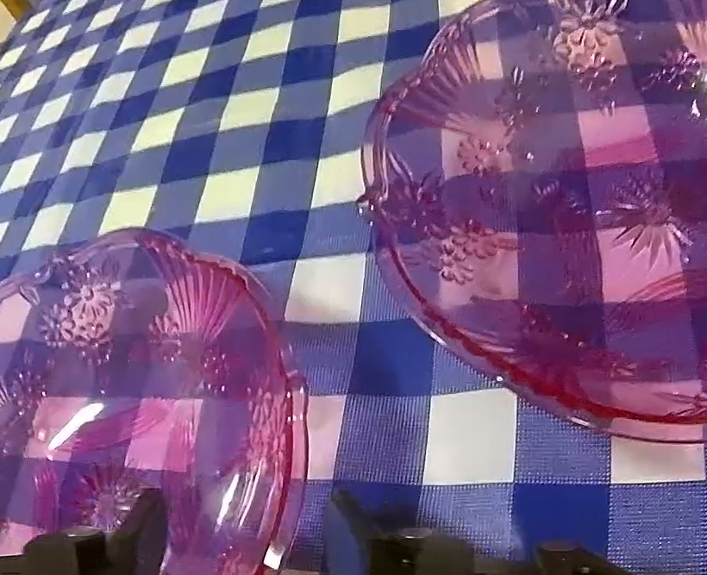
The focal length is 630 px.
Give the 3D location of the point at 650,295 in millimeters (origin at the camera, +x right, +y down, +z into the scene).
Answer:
(90, 1, 181)

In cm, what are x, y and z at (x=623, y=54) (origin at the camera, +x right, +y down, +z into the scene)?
(10.5, -8.9, 22.0)

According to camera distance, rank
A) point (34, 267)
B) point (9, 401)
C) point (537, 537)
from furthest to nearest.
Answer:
point (34, 267), point (9, 401), point (537, 537)

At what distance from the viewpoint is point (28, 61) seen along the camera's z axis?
45.9 cm

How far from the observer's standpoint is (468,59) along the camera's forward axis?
8.80 inches

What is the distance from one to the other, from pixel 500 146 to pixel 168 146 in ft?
0.557

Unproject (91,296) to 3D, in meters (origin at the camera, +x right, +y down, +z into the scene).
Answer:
(-0.114, 0.003, 0.267)

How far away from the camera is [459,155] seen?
218 mm

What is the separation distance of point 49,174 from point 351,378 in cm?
24.2

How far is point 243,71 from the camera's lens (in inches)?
12.90

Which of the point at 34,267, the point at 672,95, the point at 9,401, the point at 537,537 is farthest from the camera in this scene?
the point at 34,267

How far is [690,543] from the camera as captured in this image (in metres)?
0.142

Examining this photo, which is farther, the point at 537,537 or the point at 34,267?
the point at 34,267

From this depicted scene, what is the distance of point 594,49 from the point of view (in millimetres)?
224

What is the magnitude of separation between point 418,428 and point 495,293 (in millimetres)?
47

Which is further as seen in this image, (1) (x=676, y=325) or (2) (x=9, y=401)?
(2) (x=9, y=401)

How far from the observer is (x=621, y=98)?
22.1 centimetres

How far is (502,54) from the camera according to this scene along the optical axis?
226 millimetres

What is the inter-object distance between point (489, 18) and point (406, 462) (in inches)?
6.25

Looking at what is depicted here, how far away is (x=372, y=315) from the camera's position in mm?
215

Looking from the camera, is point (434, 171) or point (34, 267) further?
point (34, 267)

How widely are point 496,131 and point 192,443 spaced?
15.3 cm

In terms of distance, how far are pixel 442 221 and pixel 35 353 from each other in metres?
0.185
